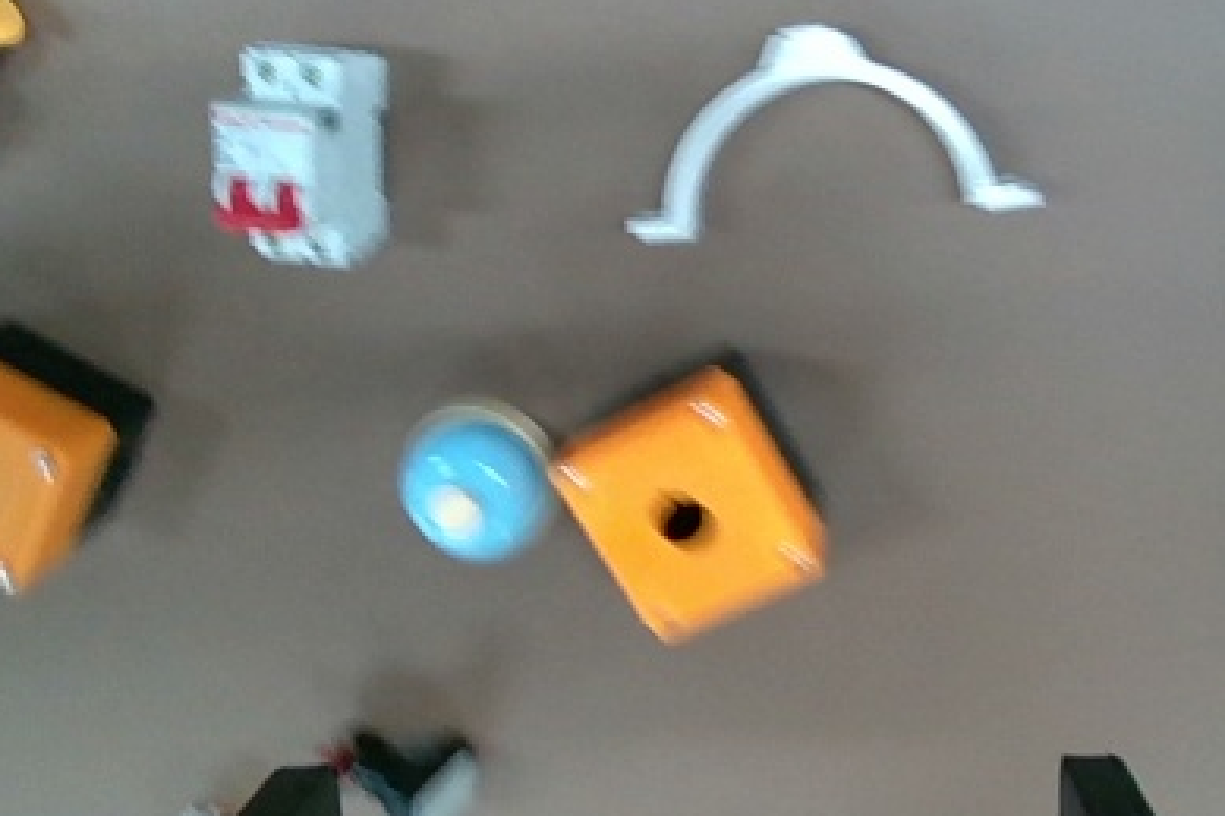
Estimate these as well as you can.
Measured across, the circuit breaker seen at (303, 130) comes to 0.065 m.
By my estimate, the circuit breaker seen at (303, 130) is 0.426 m from the camera.
